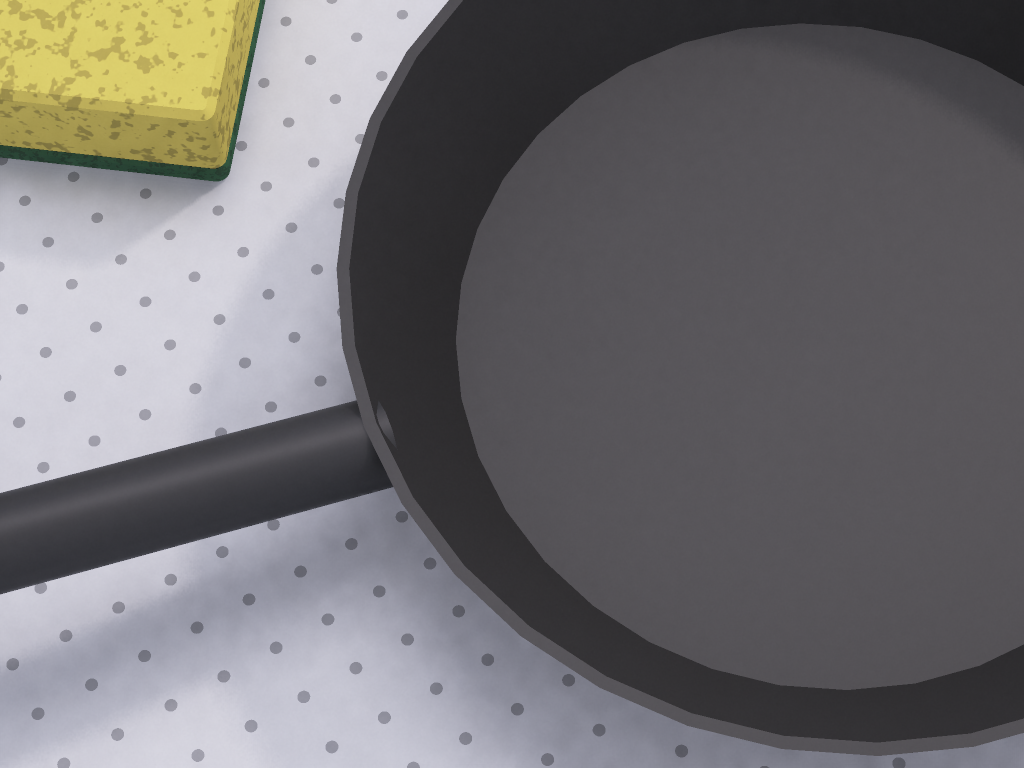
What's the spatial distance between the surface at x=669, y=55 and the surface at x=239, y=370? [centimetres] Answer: Approximately 14.4cm.
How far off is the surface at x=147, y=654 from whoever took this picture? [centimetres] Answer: Its depth is about 56.4cm.
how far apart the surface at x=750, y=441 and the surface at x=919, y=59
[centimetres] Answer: roughly 12.1cm
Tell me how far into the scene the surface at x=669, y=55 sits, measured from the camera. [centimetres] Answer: Approximately 62.7cm.
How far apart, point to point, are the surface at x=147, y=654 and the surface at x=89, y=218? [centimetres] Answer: Close to 12.1cm.
